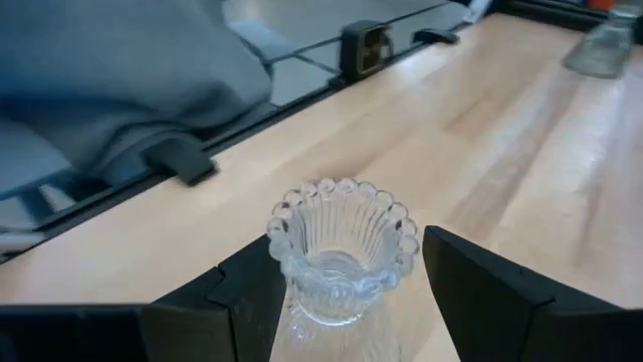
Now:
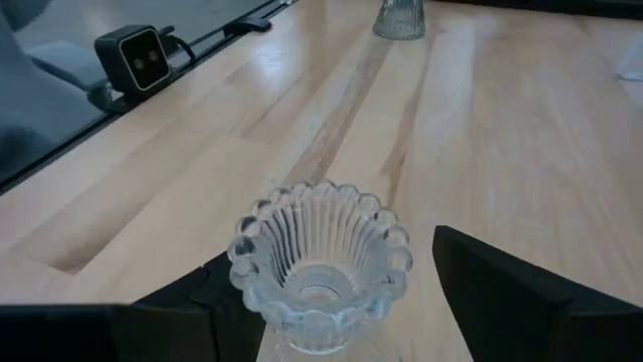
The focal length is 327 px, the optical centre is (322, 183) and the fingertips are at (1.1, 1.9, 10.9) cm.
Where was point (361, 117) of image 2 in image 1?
[554, 139]
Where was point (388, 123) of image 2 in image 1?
[583, 151]
